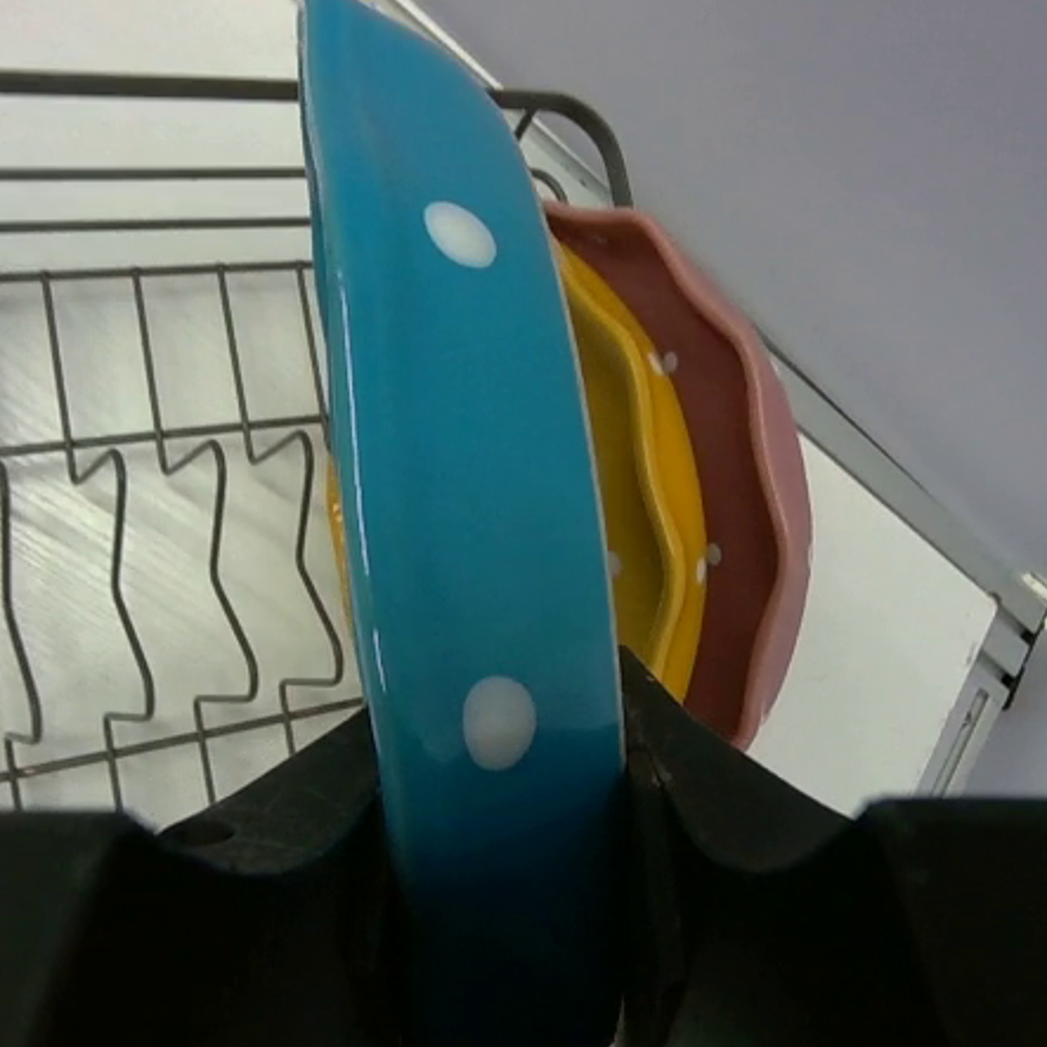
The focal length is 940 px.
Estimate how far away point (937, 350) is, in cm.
42.0
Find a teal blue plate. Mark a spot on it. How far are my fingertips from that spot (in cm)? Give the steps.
Where the fingertips would meet: pixel (524, 658), depth ≈ 14.9 cm
Teal blue plate: pixel (452, 436), depth ≈ 8.5 cm
Forward = object depth - fingertip depth = 8.5 - 14.9 = -6.4 cm
Right of the fingertips ≈ -0.7 cm
Down from the fingertips ≈ -2.9 cm
Distance = √(forward² + right² + down²) = √((-6.4)² + (-0.7)² + (-2.9)²) = 7.1 cm
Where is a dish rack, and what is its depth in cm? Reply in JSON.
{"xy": [62, 556], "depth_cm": 33.9}
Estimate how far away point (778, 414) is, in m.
0.23
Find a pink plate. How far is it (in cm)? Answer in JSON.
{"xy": [738, 473], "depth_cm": 23.2}
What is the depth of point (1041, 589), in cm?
52.2
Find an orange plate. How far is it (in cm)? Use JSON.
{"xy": [644, 521], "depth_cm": 21.9}
